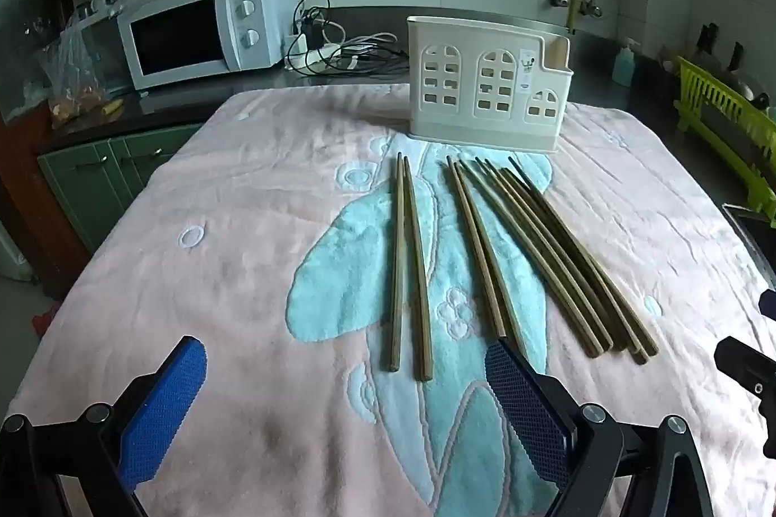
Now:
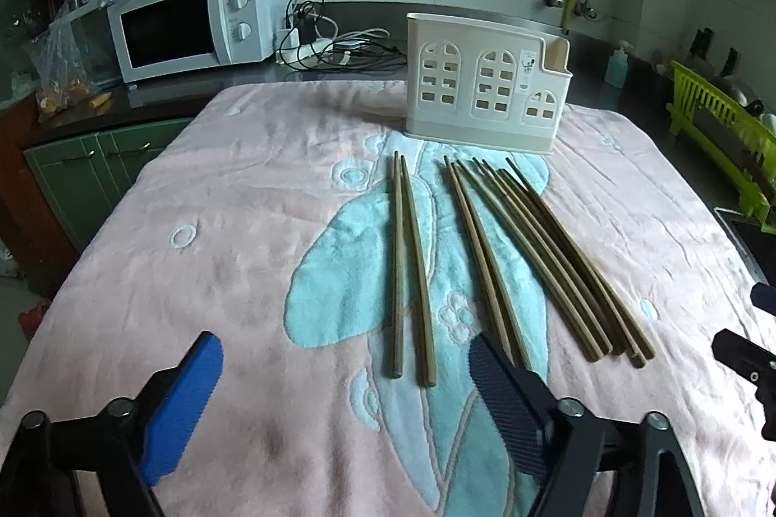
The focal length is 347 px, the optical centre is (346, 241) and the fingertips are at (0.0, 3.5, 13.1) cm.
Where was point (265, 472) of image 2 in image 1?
[263, 463]
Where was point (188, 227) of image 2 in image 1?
[196, 228]
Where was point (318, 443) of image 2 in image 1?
[315, 435]
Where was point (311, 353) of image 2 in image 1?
[312, 347]
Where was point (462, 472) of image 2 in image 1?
[458, 467]
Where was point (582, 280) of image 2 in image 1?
[584, 277]
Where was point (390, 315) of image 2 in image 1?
[389, 311]
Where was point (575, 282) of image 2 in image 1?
[577, 279]
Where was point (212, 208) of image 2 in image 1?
[220, 210]
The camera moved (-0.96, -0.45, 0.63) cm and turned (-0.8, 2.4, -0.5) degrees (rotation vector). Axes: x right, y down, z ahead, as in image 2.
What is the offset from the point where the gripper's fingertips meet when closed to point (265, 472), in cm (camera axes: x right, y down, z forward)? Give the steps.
Match in image 1: (263, 463)
Lens distortion: noticeable, but triangulation still works here
With the camera's turn undone = (263, 463) rotated by (0.8, -2.4, 0.5) degrees = (246, 458)
Shift in x = 246 - 265 = -19 px
Pixels from centre = 246 - 346 = -100 px
Depth = (focal length × move right - pixels from centre × move ahead) / shift = (347 × (-0.96) - (-100) × 0.63) / (-19) = (-333.12 - (-63)) / (-19) = -270.12 / (-19) = 14.2 cm
Right of the camera ≈ -4.1 cm
Down from the camera ≈ 11.6 cm
Offset = (right, down, depth) - fingertips = (-4.1, 11.6, 14.2) - (0.0, 3.5, 13.1) = (-4.1, 8.1, 1.1) cm
Would closing now pinch that exact spot? no
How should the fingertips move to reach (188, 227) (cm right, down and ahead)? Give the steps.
Match in image 1: (196, 228)
Lens distortion: too large to triangulate
Estimated depth ≈ 28.2 cm
Right of the camera ≈ -13.9 cm
Down from the camera ≈ -1.3 cm
Offset = (right, down, depth) - fingertips = (-13.9, -1.3, 28.2) - (0.0, 3.5, 13.1) = (-13.9, -4.8, 15.1) cm
Would closing now pinch that exact spot? no
